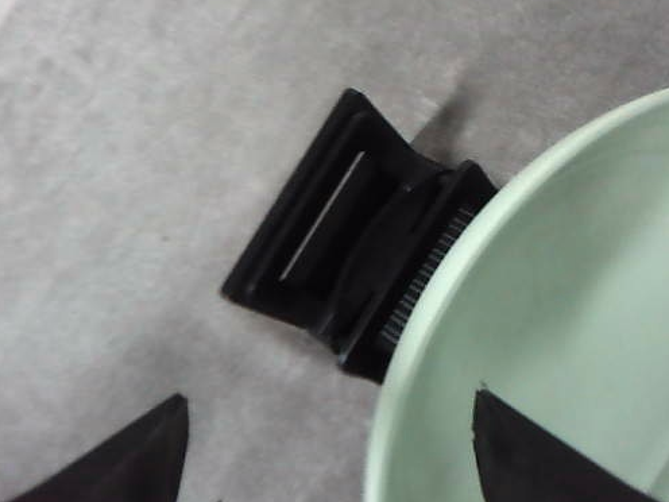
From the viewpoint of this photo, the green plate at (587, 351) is 20 cm away.
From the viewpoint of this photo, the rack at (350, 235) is 32 cm away.
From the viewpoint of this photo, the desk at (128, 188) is 46 cm away.
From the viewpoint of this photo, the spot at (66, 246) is 47 cm away.
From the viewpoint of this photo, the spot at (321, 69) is 40 cm away.
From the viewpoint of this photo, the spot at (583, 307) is 19 cm away.
